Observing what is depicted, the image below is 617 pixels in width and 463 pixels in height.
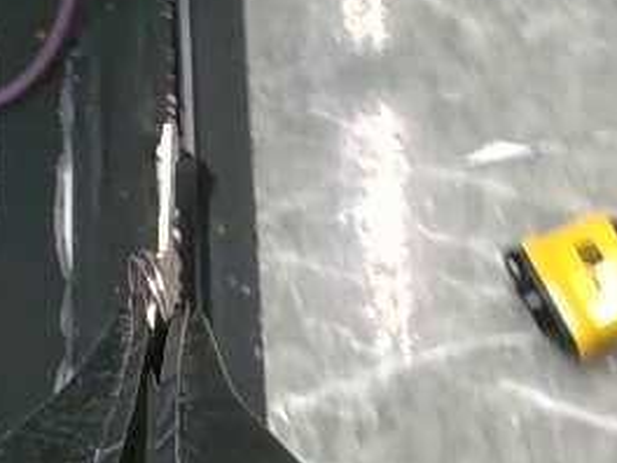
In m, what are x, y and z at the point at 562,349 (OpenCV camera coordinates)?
(0.100, 0.047, 0.382)

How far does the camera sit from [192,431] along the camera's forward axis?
0.304ft

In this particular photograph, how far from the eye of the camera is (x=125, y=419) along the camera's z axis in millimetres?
95

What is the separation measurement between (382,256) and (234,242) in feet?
0.251

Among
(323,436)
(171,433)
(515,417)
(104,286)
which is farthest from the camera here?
(104,286)

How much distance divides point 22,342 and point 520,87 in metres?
0.274

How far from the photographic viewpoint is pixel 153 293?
0.145 meters

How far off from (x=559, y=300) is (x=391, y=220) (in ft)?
0.294

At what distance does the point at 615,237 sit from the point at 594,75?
0.260ft

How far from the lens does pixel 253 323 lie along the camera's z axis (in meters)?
0.434

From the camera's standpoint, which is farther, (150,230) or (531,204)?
(150,230)

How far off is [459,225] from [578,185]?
5.1 cm

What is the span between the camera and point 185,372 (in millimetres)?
111

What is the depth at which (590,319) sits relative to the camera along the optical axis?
35.3cm

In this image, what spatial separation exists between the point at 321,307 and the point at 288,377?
0.035 m

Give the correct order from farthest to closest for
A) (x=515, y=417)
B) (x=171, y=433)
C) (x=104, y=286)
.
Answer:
(x=104, y=286)
(x=515, y=417)
(x=171, y=433)

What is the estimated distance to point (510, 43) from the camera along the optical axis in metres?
0.419

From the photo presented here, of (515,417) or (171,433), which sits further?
(515,417)

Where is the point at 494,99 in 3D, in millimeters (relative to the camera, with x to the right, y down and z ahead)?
(80, -58, 416)

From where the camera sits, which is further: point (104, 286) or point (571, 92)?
point (104, 286)

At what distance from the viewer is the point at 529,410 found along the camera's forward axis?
381mm

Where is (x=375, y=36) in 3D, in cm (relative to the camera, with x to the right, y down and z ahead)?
(3.1, -9.3, 44.3)

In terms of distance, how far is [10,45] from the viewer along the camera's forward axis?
51.6 cm
